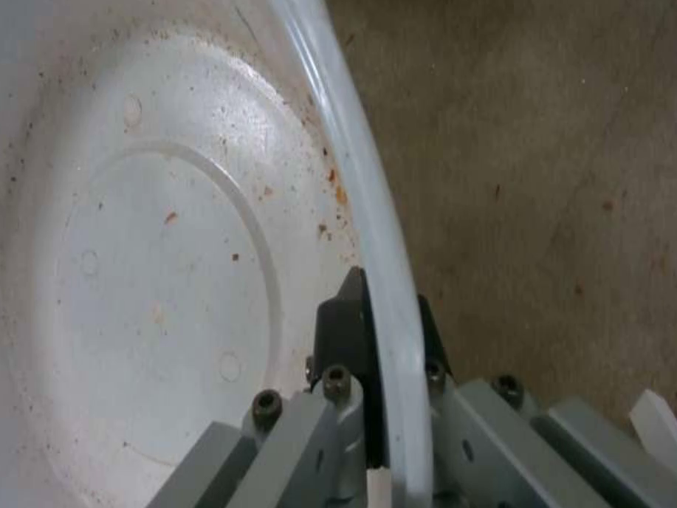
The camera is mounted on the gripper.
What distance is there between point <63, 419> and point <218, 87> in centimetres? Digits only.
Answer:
14.5
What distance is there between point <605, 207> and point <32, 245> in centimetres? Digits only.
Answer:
72.0
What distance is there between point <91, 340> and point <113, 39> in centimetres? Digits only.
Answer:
10.7
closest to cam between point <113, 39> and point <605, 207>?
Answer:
point <113, 39>
